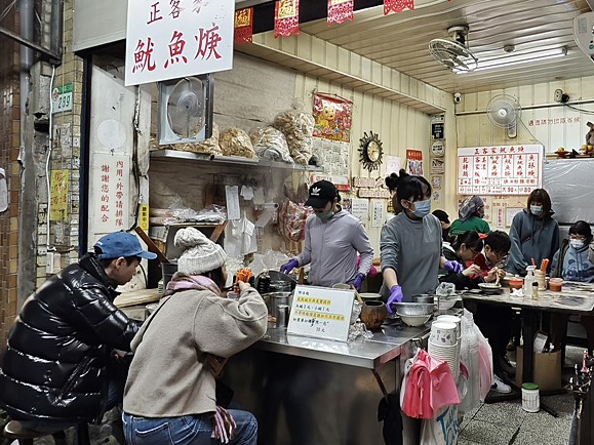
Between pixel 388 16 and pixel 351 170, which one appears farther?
pixel 351 170

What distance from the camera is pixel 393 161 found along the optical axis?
7.79 meters

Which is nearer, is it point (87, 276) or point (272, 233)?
point (87, 276)

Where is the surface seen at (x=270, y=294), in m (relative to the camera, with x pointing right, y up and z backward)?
(-0.16, -0.47, -3.33)

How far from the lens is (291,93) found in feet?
20.6

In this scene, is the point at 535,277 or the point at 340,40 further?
the point at 340,40

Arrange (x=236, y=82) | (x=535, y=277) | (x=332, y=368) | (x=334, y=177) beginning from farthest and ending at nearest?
(x=334, y=177)
(x=236, y=82)
(x=535, y=277)
(x=332, y=368)

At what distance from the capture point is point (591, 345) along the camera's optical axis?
4.57 m

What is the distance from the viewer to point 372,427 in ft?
8.95

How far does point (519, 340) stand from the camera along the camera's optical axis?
5.53 m

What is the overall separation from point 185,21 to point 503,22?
11.4 ft

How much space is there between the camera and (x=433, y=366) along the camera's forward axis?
8.31 ft

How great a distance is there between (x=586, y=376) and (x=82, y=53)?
4.33 m

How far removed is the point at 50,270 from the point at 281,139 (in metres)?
2.52

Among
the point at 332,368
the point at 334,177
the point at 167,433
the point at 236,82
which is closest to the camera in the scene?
the point at 167,433

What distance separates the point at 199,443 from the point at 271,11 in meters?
2.58

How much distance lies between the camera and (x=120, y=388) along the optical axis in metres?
3.37

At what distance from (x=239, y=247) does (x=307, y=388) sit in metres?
2.78

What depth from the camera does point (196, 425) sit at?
8.11ft

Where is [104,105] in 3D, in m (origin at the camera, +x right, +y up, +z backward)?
(-1.56, 0.97, -4.37)

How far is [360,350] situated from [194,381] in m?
0.83

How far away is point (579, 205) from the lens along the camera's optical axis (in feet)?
22.2

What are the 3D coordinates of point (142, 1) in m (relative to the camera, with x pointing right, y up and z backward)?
(-1.01, 1.48, -3.49)
